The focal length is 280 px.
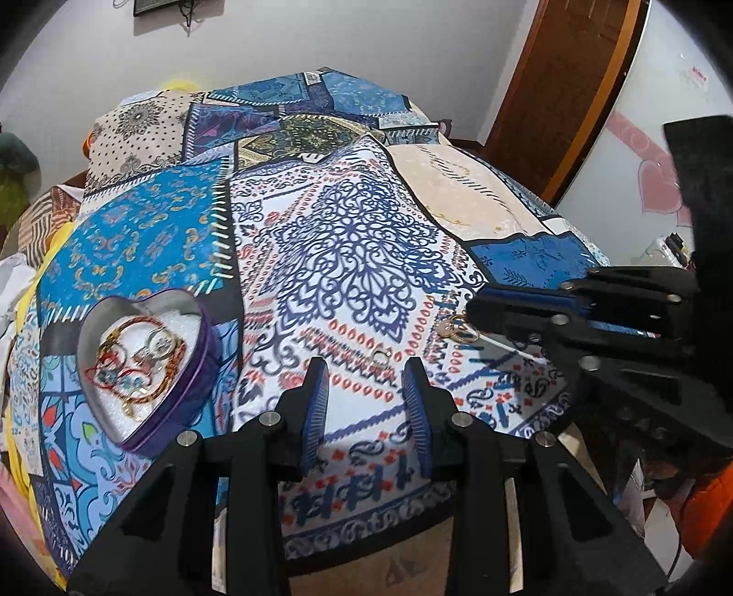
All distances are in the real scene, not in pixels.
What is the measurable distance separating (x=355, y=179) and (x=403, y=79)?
1.619 metres

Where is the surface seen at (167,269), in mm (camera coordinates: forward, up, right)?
(184, 21, -161)

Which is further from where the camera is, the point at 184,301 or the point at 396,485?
the point at 184,301

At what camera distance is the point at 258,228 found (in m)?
0.225

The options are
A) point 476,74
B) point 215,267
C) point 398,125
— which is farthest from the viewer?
point 476,74

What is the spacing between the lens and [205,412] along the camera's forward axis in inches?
5.22

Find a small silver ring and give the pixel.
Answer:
(380, 355)

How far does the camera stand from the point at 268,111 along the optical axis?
504 millimetres

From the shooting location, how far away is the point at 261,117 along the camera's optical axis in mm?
489

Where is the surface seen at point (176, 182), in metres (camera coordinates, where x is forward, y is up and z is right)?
(0.272, 0.142, -0.239)

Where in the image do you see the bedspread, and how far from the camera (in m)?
(358, 239), 0.170 m

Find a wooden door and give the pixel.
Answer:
[564,87]

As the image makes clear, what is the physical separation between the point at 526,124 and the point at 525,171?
35.4cm

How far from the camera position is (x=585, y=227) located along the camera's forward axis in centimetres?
89.9

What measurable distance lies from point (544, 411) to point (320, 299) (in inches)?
4.92

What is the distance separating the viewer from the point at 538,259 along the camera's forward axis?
0.692ft

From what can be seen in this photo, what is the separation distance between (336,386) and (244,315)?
8.8cm

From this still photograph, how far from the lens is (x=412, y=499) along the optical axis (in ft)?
0.279

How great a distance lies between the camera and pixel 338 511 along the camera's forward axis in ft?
0.266

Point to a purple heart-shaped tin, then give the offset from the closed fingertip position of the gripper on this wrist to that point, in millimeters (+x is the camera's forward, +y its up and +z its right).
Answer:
[151,367], offset (-10, -6, -122)

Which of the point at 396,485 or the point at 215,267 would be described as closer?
the point at 396,485
